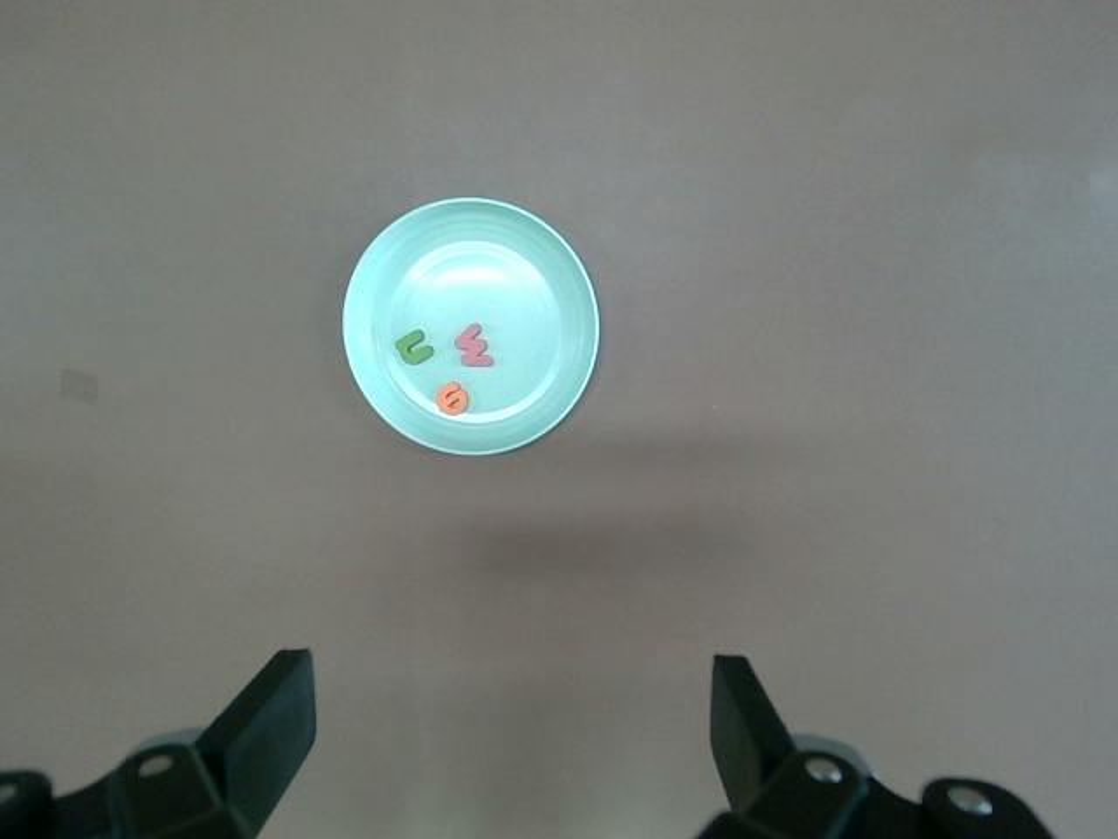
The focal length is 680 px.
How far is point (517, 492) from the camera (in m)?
0.570
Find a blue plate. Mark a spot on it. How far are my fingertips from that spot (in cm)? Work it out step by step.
Where the fingertips would meet: pixel (518, 668), depth ≈ 16.4 cm
Blue plate: pixel (472, 310), depth ≈ 54.3 cm
Ahead = object depth - fingertip depth = 54.3 - 16.4 = 37.9 cm
Right of the fingertips ≈ -6.2 cm
Down from the fingertips ≈ -15.0 cm
Total distance = sqrt(ahead^2 + right^2 + down^2) = sqrt(37.9^2 + (-6.2)^2 + (-15.0)^2) = 41.2 cm
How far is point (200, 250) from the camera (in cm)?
53.8
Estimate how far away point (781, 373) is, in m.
0.557
